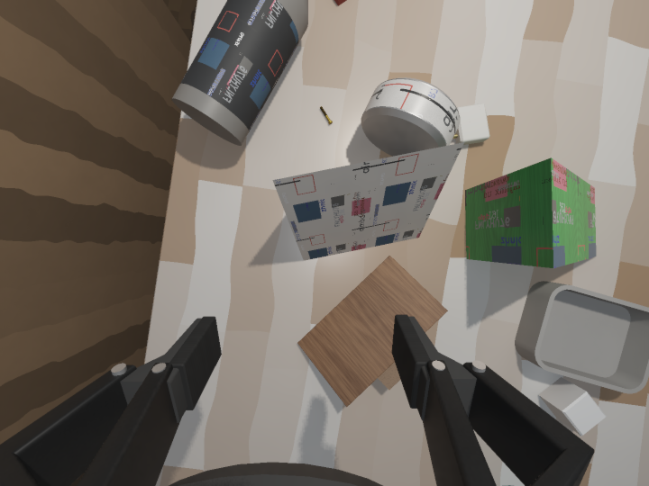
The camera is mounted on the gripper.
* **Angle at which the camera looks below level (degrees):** 90°
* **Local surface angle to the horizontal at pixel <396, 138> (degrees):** 90°
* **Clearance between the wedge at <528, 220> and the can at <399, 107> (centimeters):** 5 centimetres
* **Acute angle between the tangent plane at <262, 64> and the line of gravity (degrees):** 36°
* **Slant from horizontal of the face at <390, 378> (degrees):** 0°
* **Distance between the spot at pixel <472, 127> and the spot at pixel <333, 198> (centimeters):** 19 centimetres
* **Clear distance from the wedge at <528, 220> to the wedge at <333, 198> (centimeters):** 5 centimetres
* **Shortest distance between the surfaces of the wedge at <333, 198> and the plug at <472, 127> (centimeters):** 6 centimetres
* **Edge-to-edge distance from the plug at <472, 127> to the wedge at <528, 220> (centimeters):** 5 centimetres
